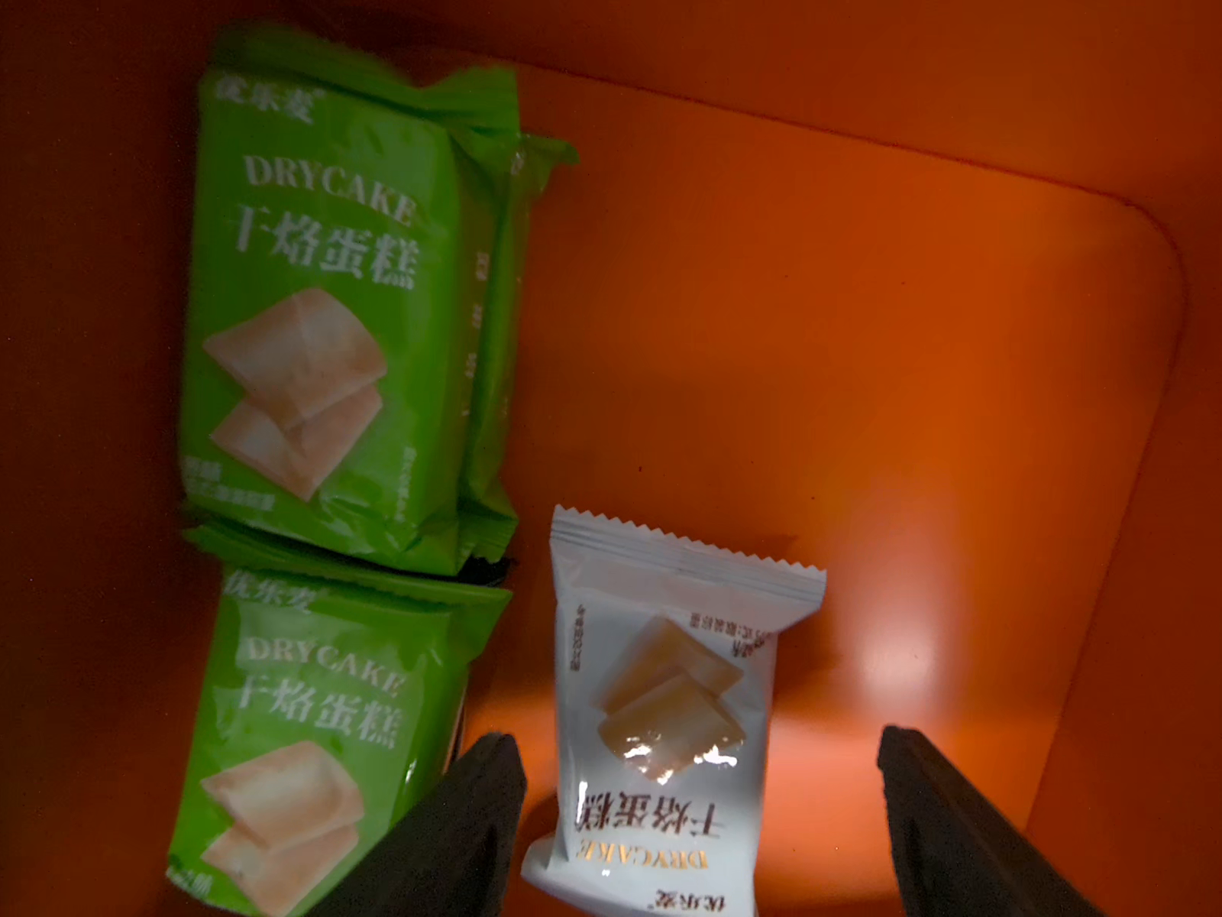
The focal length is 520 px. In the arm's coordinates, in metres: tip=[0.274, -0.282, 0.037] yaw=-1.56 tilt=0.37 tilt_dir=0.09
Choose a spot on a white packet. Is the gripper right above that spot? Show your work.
White packet: pixel (674, 609)
Where the gripper would land: (691, 727)
Error right in the picture ≈ -0.003 m
Error up in the picture ≈ 0.022 m
Picture right, in the arm's axes = (cos(yaw), sin(yaw)) = (cos(-1.56), sin(-1.56)) = (0.011, -1.000)
Picture up, in the arm's axes = (-sin(yaw), cos(yaw)) = (1.000, 0.011)
Move = error right × picture right + error up × picture up = -0.003 × (0.011, -1.000) + 0.022 × (1.000, 0.011) = (0.022, 0.003) m
Target = tip + move = (0.274, -0.282) + (0.022, 0.003) = (0.296, -0.279) m
Length of the move = √(0.022² + 0.003²) = 0.022 m
Lined up (within 0.02 m)? 0.022 ≥ 0.02, so no
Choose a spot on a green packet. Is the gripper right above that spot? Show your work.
Green packet: pixel (357, 196)
Where the gripper would land: (691, 727)
Error right in the picture ≈ -0.050 m
Error up in the picture ≈ 0.091 m
Picture right, in the arm's axes = (cos(yaw), sin(yaw)) = (cos(-1.56), sin(-1.56)) = (0.011, -1.000)
Picture up, in the arm's axes = (-sin(yaw), cos(yaw)) = (1.000, 0.011)
Move = error right × picture right + error up × picture up = -0.050 × (0.011, -1.000) + 0.091 × (1.000, 0.011) = (0.090, 0.051) m
Target = tip + move = (0.274, -0.282) + (0.090, 0.051) = (0.364, -0.231) m
Length of the move = √(0.090² + 0.051²) = 0.103 m
Lined up (within 0.02 m)? 0.103 ≥ 0.02, so no
